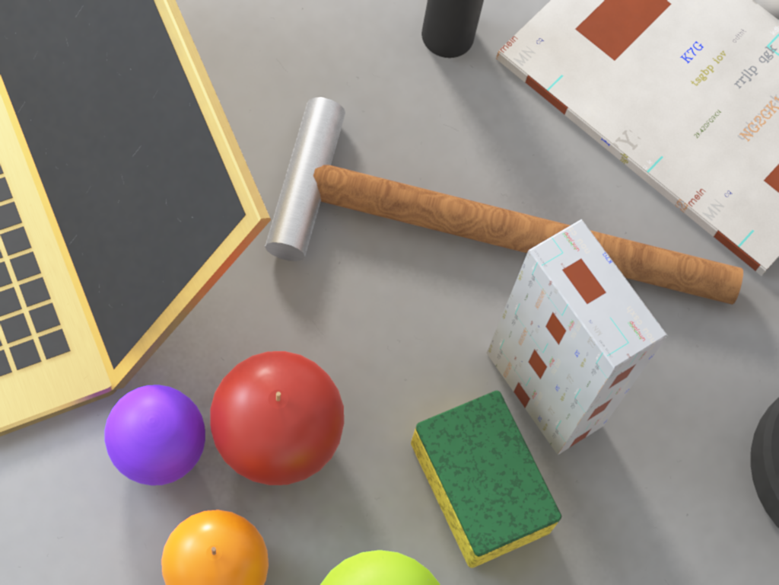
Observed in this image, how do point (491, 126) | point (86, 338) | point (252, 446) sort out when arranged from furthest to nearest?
1. point (491, 126)
2. point (86, 338)
3. point (252, 446)

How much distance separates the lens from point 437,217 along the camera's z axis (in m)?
1.02

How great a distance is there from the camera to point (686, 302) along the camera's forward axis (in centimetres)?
104.0

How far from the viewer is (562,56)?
109.1 cm

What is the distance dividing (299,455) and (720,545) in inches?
10.88

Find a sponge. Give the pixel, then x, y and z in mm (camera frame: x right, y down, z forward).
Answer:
[484,478], at (58, 113, 943)

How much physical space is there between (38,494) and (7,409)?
56 millimetres

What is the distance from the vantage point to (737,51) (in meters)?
1.10

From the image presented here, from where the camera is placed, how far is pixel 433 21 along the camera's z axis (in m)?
1.06

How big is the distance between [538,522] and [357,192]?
0.25 m

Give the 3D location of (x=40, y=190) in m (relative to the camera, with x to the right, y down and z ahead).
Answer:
(-0.228, -0.066, 1.016)

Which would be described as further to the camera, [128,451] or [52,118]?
[52,118]

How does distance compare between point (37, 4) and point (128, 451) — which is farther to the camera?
point (37, 4)

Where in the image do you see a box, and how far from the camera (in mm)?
(573,337), 865 mm

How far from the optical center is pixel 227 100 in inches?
42.07

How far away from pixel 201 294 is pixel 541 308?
19.4 centimetres

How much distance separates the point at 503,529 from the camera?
0.93 m

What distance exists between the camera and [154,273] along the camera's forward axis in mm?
918

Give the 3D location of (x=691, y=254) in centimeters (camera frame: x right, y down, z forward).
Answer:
(20.4, -2.5, 105.3)
